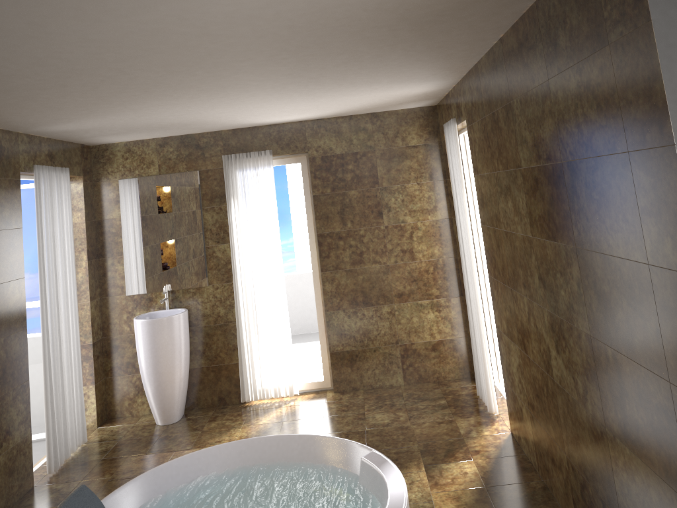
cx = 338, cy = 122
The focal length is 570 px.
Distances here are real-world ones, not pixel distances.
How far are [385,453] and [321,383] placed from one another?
1.77 meters

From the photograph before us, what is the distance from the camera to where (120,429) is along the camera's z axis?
4874 millimetres

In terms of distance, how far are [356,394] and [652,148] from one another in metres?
4.16

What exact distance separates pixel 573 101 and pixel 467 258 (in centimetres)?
261

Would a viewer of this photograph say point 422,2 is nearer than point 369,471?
Yes

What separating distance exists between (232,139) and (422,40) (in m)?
2.95

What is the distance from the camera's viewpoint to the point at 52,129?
4.35 metres

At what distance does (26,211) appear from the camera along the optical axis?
16.9 feet

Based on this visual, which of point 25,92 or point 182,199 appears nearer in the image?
point 25,92

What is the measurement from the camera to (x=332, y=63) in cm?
325

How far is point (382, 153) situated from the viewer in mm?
5417

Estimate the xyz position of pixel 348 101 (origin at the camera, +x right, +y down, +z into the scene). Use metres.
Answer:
(0.08, -0.17, 4.65)

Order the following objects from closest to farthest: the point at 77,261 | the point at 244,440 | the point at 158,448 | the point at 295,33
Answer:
the point at 295,33 → the point at 244,440 → the point at 158,448 → the point at 77,261

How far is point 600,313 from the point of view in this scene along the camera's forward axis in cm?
221

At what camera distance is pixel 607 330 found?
2.17 metres

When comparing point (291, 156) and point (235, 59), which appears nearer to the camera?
point (235, 59)

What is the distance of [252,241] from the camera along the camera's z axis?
5304 mm

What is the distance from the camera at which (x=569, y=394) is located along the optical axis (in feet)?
8.78

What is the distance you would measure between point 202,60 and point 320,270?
3000mm

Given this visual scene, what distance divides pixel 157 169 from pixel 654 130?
4.63 metres

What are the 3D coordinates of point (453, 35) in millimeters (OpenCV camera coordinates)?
(595, -449, 2948)

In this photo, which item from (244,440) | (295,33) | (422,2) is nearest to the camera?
(422,2)

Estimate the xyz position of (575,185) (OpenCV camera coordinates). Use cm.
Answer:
(96, 26, 231)
